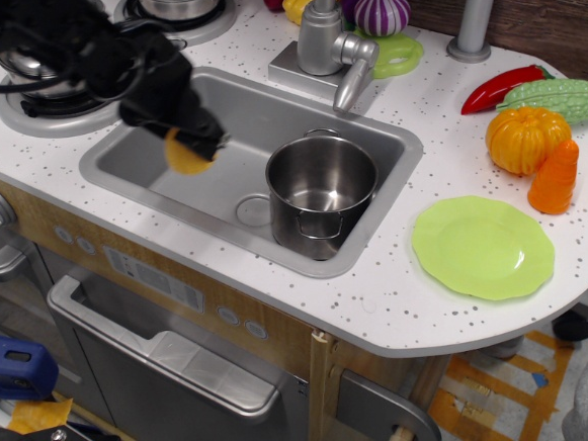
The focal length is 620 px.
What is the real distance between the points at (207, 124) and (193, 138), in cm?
2.5
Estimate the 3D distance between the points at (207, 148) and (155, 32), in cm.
9.9
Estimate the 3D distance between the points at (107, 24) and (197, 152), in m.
0.107
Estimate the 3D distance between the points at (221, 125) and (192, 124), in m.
0.043
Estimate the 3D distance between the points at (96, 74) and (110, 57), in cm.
1.2
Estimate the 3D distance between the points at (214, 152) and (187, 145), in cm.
4.6
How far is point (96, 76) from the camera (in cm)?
34.6
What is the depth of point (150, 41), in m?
0.364
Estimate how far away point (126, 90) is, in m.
0.357
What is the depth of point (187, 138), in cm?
40.6
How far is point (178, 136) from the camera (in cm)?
41.2
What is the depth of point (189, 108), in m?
0.394
